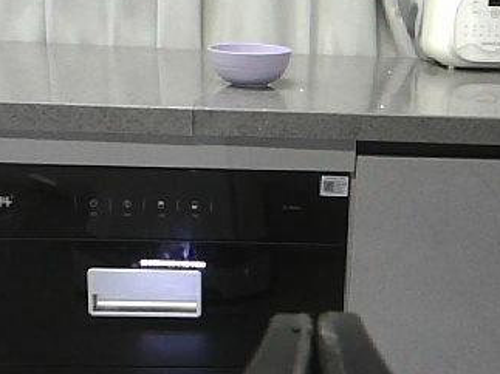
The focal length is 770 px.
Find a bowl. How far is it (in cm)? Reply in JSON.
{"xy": [248, 64], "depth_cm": 117.2}
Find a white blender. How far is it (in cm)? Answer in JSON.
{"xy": [479, 2], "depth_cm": 143.9}
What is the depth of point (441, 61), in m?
1.516
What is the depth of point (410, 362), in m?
1.186
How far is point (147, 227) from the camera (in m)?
1.109
